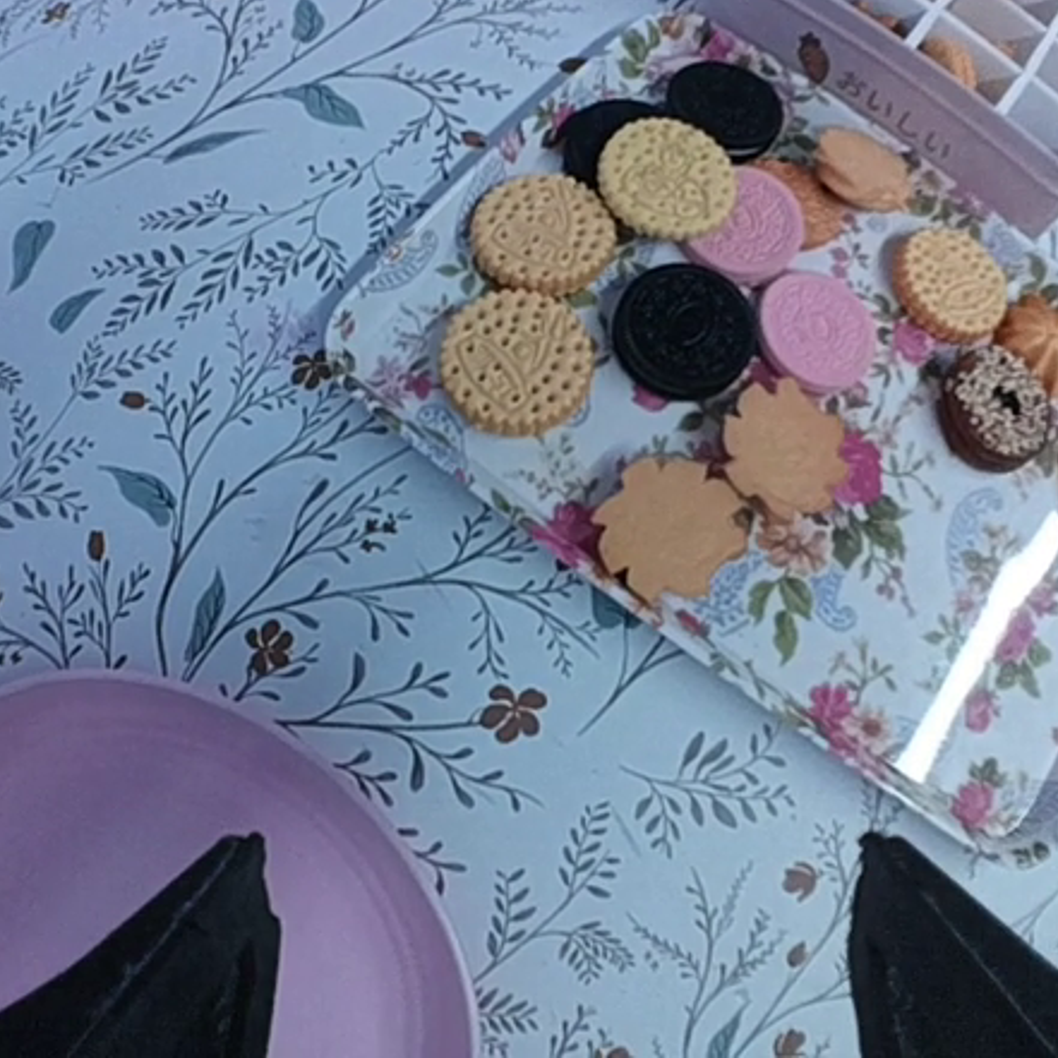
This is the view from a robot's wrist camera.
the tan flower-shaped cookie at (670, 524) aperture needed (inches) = 1.4
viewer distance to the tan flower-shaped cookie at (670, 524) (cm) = 23.6
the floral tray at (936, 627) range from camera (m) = 0.248
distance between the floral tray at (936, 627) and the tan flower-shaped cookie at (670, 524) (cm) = 10.0
